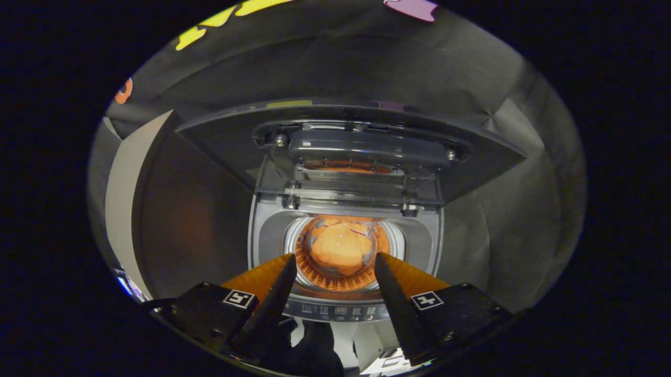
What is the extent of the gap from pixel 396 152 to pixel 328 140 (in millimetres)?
52

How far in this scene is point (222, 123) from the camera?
0.107 metres

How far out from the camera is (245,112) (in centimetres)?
9.9

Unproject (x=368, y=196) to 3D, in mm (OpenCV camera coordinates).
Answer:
(44, 10, 257)

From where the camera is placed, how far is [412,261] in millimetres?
291

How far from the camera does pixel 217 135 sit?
0.121 metres

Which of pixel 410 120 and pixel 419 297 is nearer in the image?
pixel 419 297

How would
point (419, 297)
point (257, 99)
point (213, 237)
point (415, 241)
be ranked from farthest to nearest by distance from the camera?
1. point (415, 241)
2. point (213, 237)
3. point (257, 99)
4. point (419, 297)

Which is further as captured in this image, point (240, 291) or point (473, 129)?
point (473, 129)

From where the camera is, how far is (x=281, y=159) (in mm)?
165

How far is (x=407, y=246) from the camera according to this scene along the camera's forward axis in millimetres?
301

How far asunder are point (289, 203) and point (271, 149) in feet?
0.484

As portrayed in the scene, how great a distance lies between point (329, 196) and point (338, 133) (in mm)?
153

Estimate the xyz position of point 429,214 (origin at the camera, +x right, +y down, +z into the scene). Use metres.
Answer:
(0.167, 0.051, 0.285)

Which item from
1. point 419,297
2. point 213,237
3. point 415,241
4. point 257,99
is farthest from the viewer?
point 415,241

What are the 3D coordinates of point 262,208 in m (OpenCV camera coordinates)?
(-0.142, 0.038, 0.286)

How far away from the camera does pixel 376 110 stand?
0.102 metres

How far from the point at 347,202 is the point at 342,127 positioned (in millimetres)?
172

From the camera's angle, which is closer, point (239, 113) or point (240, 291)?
point (240, 291)

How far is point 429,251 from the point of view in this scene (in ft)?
0.896

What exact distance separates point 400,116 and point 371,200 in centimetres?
18.2

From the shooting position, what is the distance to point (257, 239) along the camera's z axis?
276 millimetres

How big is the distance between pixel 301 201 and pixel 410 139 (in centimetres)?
20.7
